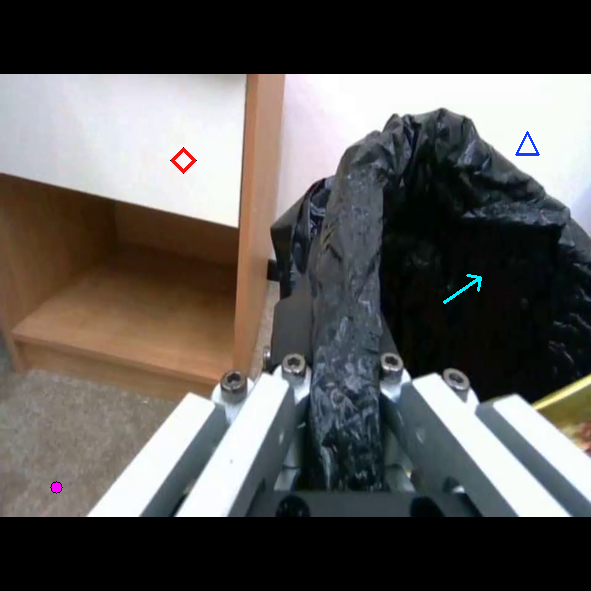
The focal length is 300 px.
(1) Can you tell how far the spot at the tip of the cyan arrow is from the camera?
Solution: 201 mm
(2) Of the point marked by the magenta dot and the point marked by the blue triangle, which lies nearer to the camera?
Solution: the point marked by the magenta dot
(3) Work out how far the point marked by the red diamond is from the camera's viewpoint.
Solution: 365 mm
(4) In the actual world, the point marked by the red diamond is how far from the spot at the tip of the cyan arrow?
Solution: 327 mm
